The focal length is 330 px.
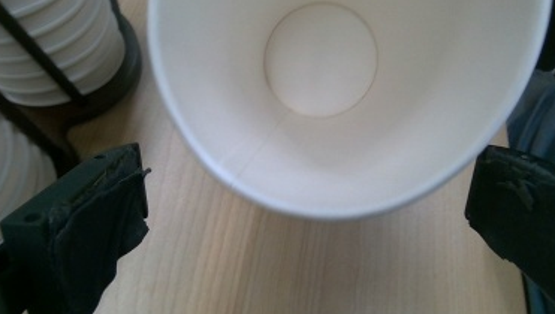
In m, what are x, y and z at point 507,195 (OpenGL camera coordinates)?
(0.051, -0.008, -0.072)

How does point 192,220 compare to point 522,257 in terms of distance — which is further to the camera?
point 192,220

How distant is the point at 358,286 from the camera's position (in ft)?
0.663

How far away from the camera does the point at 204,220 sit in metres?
0.202

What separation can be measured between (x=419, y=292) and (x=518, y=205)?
6.31 inches

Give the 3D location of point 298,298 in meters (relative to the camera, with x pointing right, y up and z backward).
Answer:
(0.012, -0.084, -0.194)

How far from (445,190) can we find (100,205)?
0.232 meters

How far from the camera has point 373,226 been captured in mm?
218

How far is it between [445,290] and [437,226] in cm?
4.1

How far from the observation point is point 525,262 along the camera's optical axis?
0.231ft

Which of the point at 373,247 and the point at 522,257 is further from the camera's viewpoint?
the point at 373,247

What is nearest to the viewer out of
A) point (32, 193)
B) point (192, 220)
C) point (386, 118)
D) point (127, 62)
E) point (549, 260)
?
point (549, 260)

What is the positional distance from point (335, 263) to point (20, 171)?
17.8 cm

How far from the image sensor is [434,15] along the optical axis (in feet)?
0.341

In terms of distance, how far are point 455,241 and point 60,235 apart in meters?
0.234

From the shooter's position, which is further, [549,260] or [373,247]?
[373,247]

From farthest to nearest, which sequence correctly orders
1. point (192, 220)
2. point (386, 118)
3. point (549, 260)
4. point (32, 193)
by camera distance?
1. point (192, 220)
2. point (32, 193)
3. point (386, 118)
4. point (549, 260)

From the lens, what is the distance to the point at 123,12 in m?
0.250

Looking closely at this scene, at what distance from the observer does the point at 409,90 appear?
4.48 inches

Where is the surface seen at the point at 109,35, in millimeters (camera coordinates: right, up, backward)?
(-105, 76, -199)

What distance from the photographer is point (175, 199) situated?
0.671 ft

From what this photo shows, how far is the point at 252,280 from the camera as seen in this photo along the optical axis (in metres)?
0.194

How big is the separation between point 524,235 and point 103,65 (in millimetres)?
223
